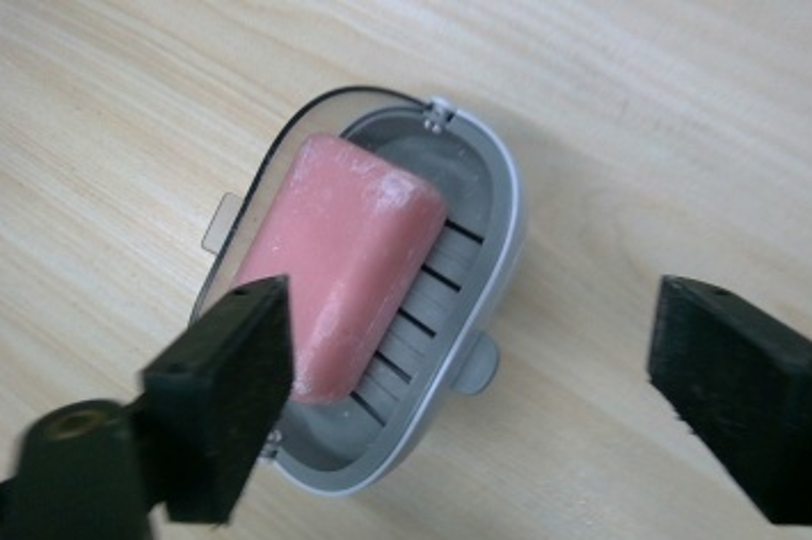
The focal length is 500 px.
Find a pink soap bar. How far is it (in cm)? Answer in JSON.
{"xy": [357, 213], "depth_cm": 15.4}
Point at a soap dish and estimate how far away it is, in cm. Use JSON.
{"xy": [337, 445], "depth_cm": 17.5}
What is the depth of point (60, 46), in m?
0.224
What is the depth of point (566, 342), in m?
0.195
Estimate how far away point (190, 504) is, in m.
0.066
